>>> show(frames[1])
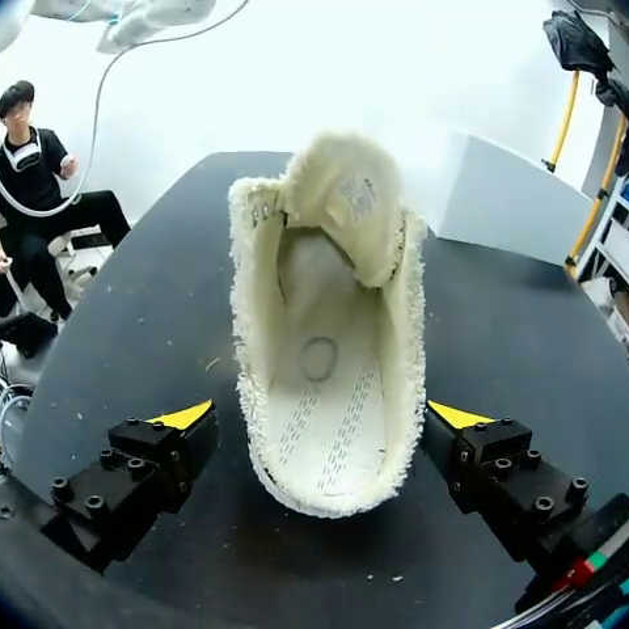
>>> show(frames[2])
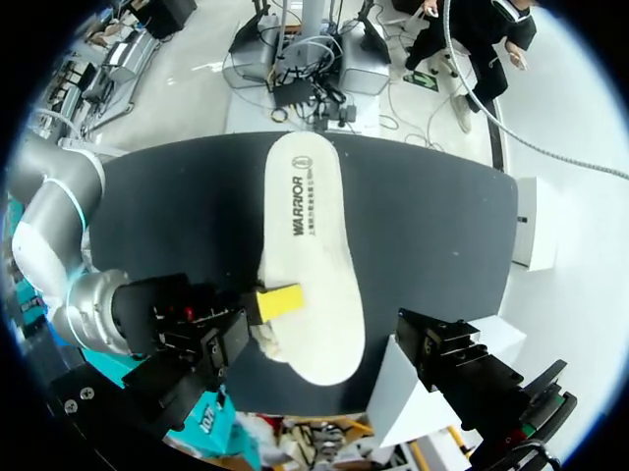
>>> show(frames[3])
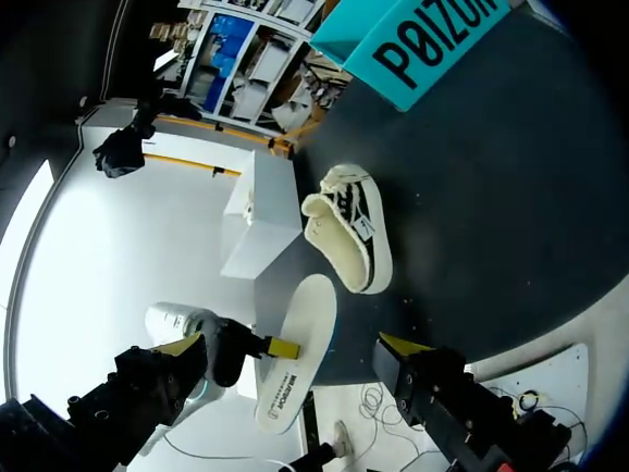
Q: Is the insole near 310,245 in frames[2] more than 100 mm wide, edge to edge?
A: Nope
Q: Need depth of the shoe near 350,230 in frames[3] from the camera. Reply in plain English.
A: As far as I can tell, the shoe near 350,230 in frames[3] is 326 mm from the camera.
